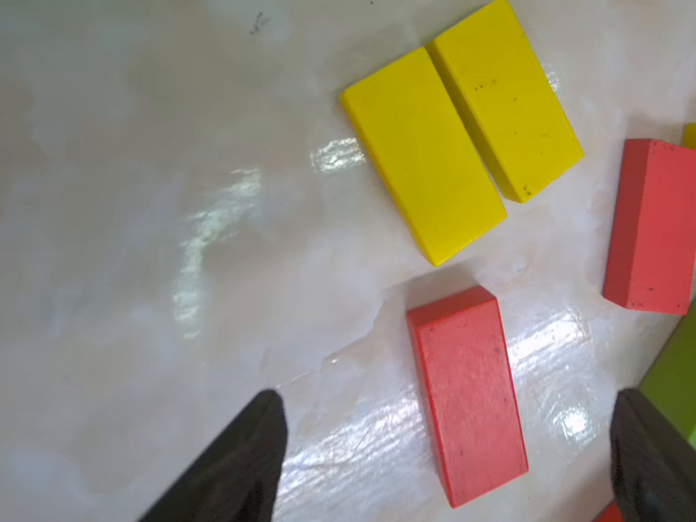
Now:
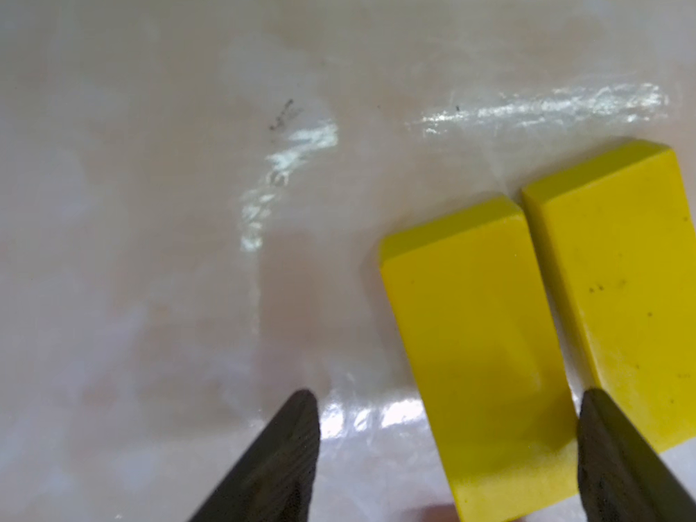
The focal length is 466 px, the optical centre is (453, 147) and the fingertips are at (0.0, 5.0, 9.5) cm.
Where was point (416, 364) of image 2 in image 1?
[377, 153]
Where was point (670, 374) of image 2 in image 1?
[535, 135]
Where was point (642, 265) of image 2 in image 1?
[503, 68]
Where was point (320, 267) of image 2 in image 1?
[299, 121]
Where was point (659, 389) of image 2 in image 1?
[531, 146]
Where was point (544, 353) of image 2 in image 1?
[455, 132]
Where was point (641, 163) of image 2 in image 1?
[488, 6]
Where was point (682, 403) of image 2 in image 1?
[548, 153]
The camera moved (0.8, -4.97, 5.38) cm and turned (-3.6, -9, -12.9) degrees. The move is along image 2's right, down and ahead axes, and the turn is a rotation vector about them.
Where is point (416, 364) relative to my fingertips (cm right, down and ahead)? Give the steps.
In image 1: (377, 153)
Lens distortion: small
Without the rotation = (377, 153) rotated by (3.6, 9, 12.9) degrees = (454, 115)
Shift in y = 115 − 364 = -249 px
Pixels from centre = 115 − 147 = -32 px
Depth = (focal length × move down − pixels from centre × move ahead) ÷ shift = (466 × (-4.97) − (-32) × 5.38) ÷ (-249) = (-2316.02 − (-172.16)) ÷ (-249) = -2143.86 ÷ (-249) = 8.6 cm
Right of the camera ≈ -0.7 cm
Down from the camera ≈ 3.8 cm
Offset = (right, down, depth) − fingertips = (-0.7, 3.8, 8.6) − (0.0, 5.0, 9.5) = (-0.7, -1.2, -0.9) cm
Would the fingertips close on that exact spot? maybe
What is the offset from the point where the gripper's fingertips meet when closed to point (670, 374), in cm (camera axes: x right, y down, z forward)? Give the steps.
In image 1: (535, 135)
Lens distortion: small
Without the rotation = (535, 135) rotated by (3.6, 9, 12.9) degrees = (617, 133)
Shift in y = 133 − 374 = -241 px
Pixels from centre = 133 − 147 = -14 px
Depth = (focal length × move down − pixels from centre × move ahead) ÷ shift = (466 × (-4.97) − (-14) × 5.38) ÷ (-241) = (-2316.02 − (-75.32)) ÷ (-241) = -2240.7 ÷ (-241) = 9.3 cm
Right of the camera ≈ 4.3 cm
Down from the camera ≈ 4.2 cm
Offset = (right, down, depth) − fingertips = (4.3, 4.2, 9.3) − (0.0, 5.0, 9.5) = (4.3, -0.8, -0.2) cm
Would the fingertips close on that exact spot? maybe
